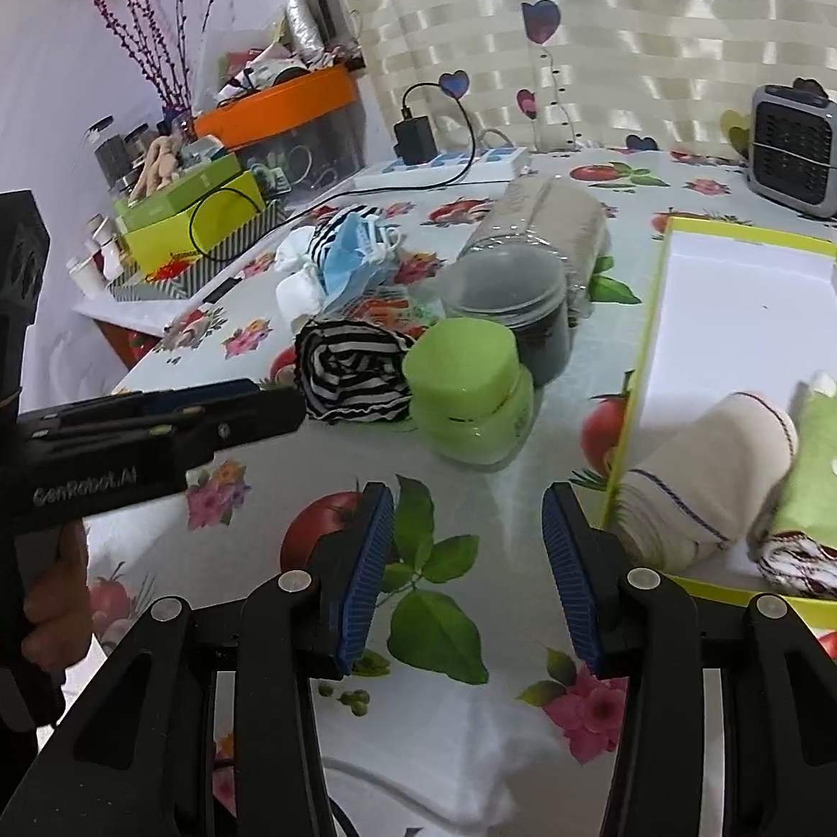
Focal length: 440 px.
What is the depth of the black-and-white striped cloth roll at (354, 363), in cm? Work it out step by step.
Real size ≈ 6.2 cm
Opposite edges: (354, 319), (354, 422)
Size in pixels = 422 - 319 = 103 px
Depth = focal length * real size / size in pixels = 440 * 6.2 / 103 = 26.5 cm
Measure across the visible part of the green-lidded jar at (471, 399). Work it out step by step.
Real size ≈ 7.2 cm
Opposite edges: (460, 318), (481, 468)
Size in pixels = sqrt((481 - 460)^2 + (468 - 318)^2) = 151 px
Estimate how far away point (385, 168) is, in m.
0.602
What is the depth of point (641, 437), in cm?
20.9
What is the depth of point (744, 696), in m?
0.051
